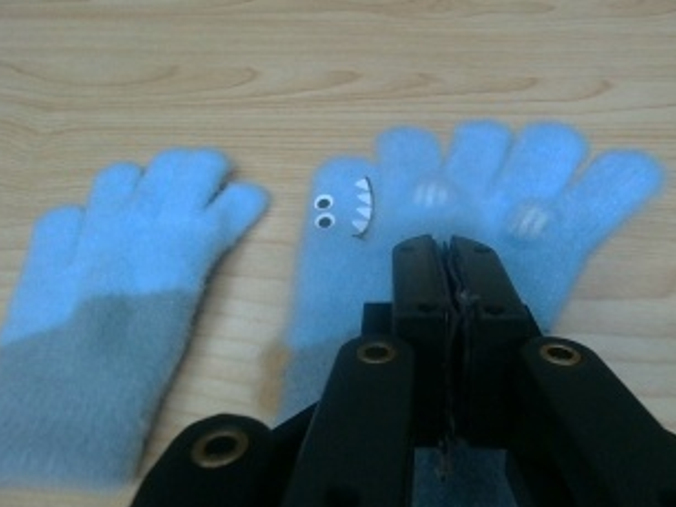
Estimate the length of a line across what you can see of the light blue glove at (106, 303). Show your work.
Real span ≈ 12.7 cm
Edges: (17, 486), (183, 149)
Span in pixels = sqrt((183 - 17)^2 + (486 - 149)^2) = 376 px
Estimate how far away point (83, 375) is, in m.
0.14
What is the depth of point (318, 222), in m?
0.18
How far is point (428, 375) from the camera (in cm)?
8.0
